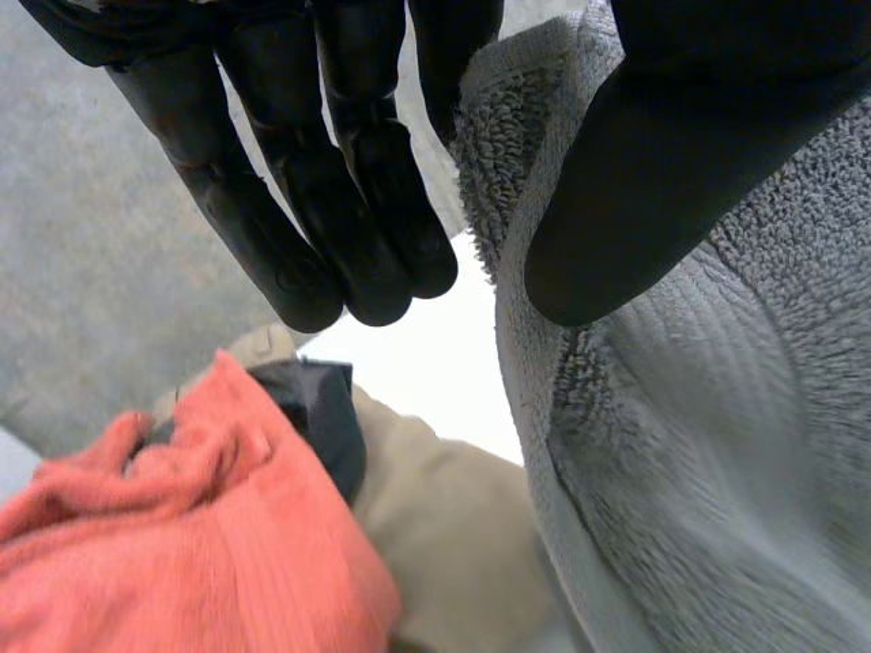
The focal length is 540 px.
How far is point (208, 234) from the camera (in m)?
0.60
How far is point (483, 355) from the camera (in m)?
0.47
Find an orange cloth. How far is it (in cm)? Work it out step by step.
Pixel: (225, 544)
Opposite edges: (8, 502), (343, 502)
Span in the image = 343 - 8 = 335 px
Real span ~ 19.7 cm
Distance = focal length * real span / span in the image = 540 * 19.7 / 335 = 31.8 cm
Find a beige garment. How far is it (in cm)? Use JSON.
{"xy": [442, 506], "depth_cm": 31.5}
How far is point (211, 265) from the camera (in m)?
0.61
